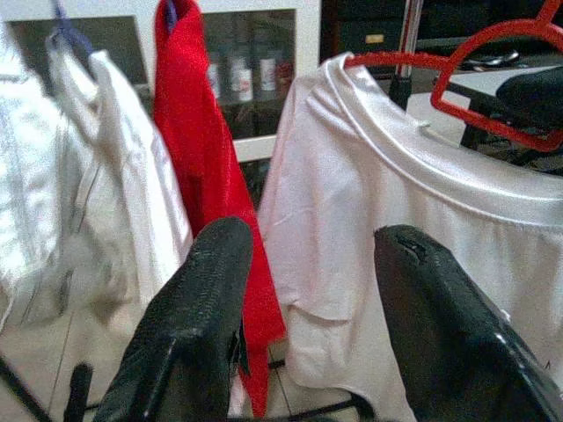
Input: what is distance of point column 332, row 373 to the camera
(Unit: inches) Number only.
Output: 20.1
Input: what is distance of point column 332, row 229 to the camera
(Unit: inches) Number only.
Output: 15.4
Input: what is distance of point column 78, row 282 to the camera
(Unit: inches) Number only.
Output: 15.2
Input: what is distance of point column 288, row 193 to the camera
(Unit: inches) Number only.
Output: 15.6
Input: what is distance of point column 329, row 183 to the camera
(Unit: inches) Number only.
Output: 14.6
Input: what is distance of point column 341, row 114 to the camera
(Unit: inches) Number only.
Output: 13.4
